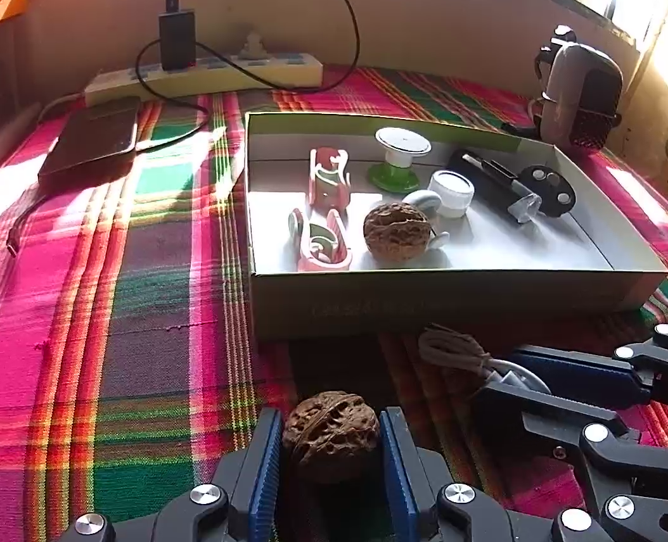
Out of the surface at (488, 366) and the surface at (478, 515), which is closer in? the surface at (478, 515)
If I'm looking through this camera, how far away is the surface at (406, 429)? 9.9 centimeters
Using depth, how far is the surface at (51, 39) from the surface at (478, 515)? 60.7 centimeters
Tell me how far into the scene the surface at (51, 39) sits, measured from the camera. 34.3 centimeters
Of the surface at (35, 152) and the surface at (125, 498), which one is farther from the camera? the surface at (35, 152)
What's the range from the camera to the surface at (492, 113)? 43.5 centimeters
So how far is the surface at (125, 498) from the surface at (488, 366)? 13.6 centimeters
